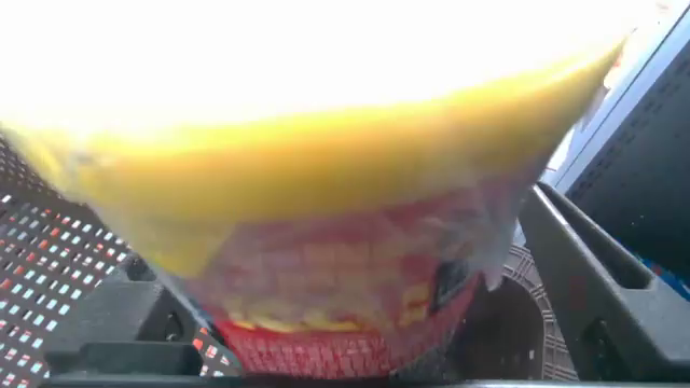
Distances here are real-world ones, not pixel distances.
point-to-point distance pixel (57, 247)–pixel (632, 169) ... 59.8 centimetres
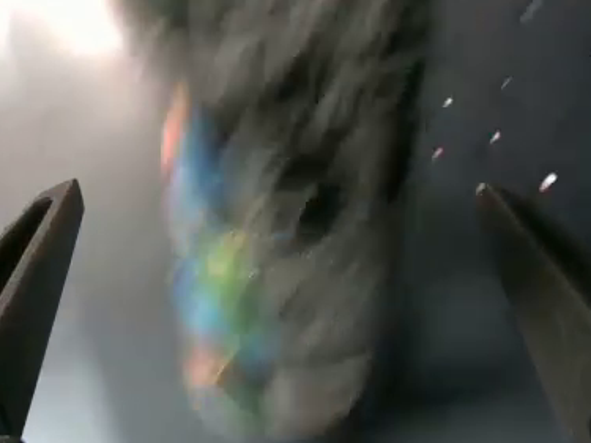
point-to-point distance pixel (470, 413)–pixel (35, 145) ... 25.4 centimetres
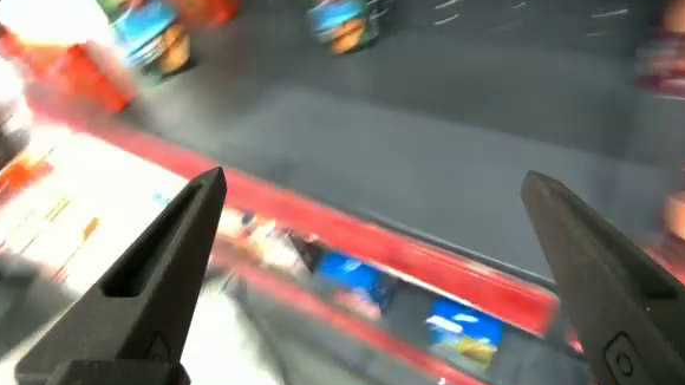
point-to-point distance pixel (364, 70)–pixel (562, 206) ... 40.9 centimetres
